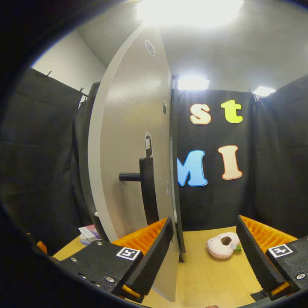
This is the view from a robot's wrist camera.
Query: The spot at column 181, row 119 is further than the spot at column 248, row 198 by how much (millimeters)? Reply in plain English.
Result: Around 277 mm, I think.
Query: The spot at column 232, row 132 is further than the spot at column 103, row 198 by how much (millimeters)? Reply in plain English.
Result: Around 855 mm, I think.
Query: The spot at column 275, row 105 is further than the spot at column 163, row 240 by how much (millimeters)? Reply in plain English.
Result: Around 572 mm, I think.
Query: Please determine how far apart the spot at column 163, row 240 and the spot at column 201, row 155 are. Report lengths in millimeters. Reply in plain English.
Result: Approximately 950 mm.
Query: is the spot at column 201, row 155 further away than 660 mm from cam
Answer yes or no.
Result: Yes
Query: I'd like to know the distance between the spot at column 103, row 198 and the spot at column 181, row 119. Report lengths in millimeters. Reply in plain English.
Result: Roughly 1079 mm in a straight line.
